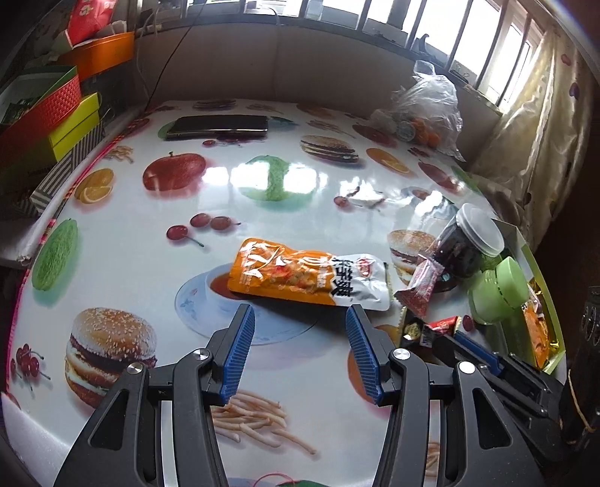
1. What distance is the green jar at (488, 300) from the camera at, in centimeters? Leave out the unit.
16.8
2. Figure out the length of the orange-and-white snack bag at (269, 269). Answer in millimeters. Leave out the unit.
123
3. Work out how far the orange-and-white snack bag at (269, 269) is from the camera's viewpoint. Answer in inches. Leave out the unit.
6.8
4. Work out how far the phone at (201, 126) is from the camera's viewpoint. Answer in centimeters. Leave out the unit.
30.7
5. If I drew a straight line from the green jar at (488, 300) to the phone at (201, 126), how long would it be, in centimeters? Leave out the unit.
44.8
